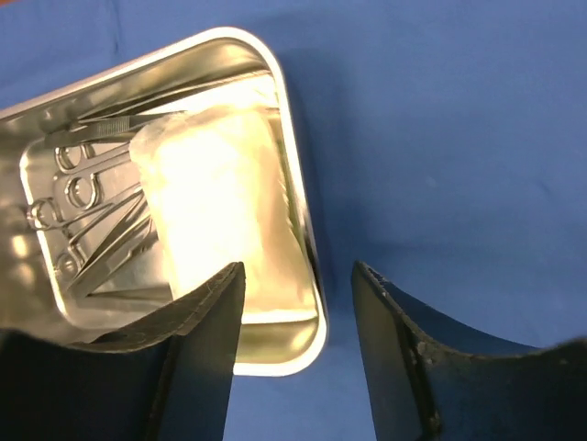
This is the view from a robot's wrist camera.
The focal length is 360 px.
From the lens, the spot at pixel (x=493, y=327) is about 17.9 cm away.
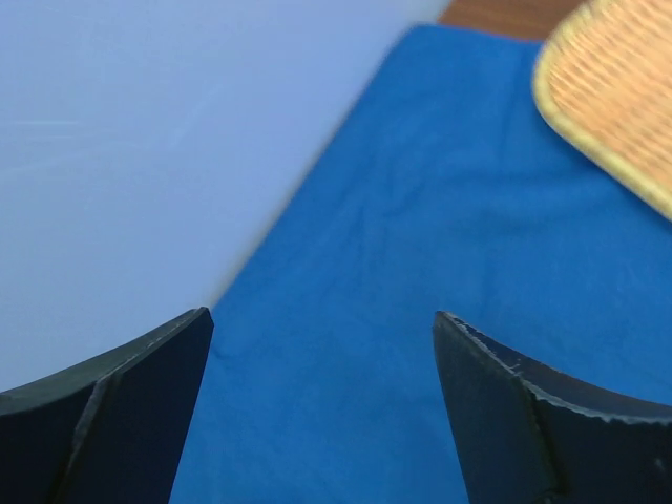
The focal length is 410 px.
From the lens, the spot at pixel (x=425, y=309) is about 28.9 cm away.
